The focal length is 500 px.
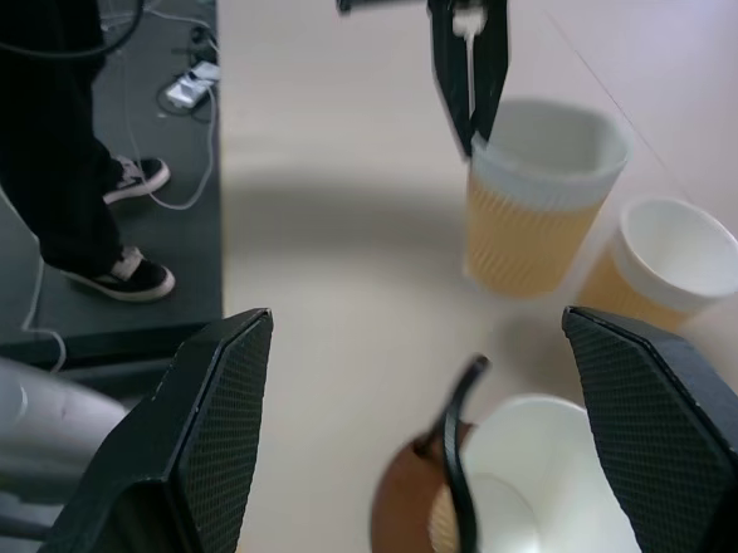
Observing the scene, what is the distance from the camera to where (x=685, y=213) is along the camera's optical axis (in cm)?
30.5

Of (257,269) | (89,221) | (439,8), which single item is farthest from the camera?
(89,221)

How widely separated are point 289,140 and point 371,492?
288 mm

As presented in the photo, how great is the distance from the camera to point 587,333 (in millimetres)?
96

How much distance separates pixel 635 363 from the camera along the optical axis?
0.08 meters

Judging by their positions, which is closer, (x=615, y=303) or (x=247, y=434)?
(x=247, y=434)

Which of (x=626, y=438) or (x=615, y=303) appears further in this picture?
(x=615, y=303)

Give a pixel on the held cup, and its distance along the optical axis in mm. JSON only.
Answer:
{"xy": [545, 201], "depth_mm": 221}

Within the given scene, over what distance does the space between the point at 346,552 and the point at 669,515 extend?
0.21 m

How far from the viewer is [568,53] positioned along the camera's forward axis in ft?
1.86

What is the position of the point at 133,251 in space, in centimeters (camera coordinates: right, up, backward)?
(-57.2, 6.0, -120.1)

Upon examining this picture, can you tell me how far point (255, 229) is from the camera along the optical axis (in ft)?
1.19

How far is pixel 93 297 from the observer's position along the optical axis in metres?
1.21

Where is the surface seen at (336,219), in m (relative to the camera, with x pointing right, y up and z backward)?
(-0.025, 0.043, -0.376)

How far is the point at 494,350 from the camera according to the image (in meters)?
0.33

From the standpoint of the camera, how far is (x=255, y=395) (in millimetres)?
91

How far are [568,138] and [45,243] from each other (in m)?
1.11

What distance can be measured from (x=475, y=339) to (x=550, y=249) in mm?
99
